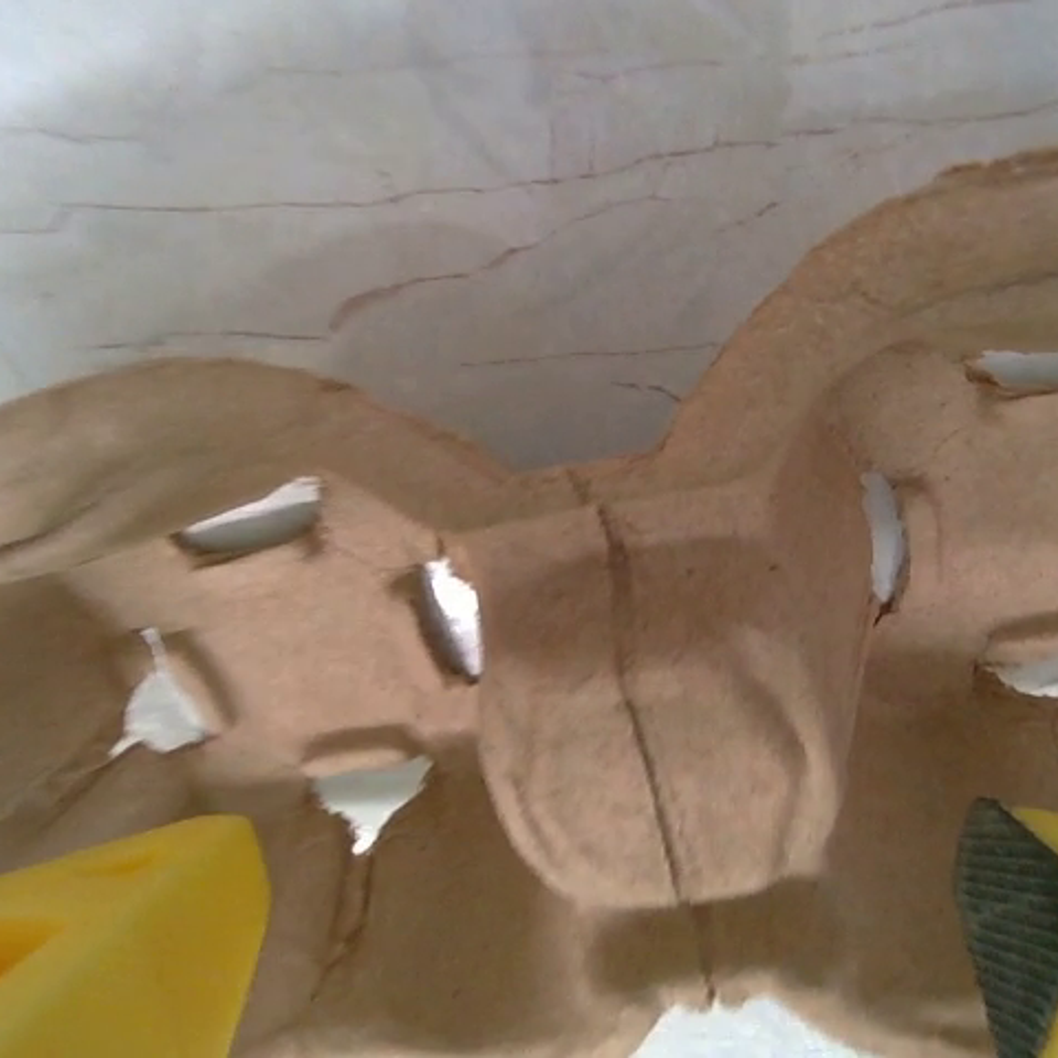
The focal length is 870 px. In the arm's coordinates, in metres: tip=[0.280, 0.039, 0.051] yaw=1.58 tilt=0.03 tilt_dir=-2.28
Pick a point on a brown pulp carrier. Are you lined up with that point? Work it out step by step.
Brown pulp carrier: pixel (633, 728)
Where the gripper would land: (614, 858)
Offset right in the image: about 0.002 m
Offset up in the image: about 0.018 m
Image right, in the arm's axes = (cos(yaw), sin(yaw)) = (cos(1.58), sin(1.58)) = (-0.009, 1.000)
Image up, in the arm's axes = (-sin(yaw), cos(yaw)) = (-1.000, -0.009)
Move = offset right * image right + offset up * image up = 0.002 * (-0.009, 1.000) + 0.018 * (-1.000, -0.009) = (-0.018, 0.002) m
Target = tip + move = (0.280, 0.039) + (-0.018, 0.002) = (0.262, 0.041) m
Length of the move = sqrt((-0.018)^2 + 0.002^2) = 0.018 m
Lined up (within 0.02 m)? 0.018 < 0.02, so yes
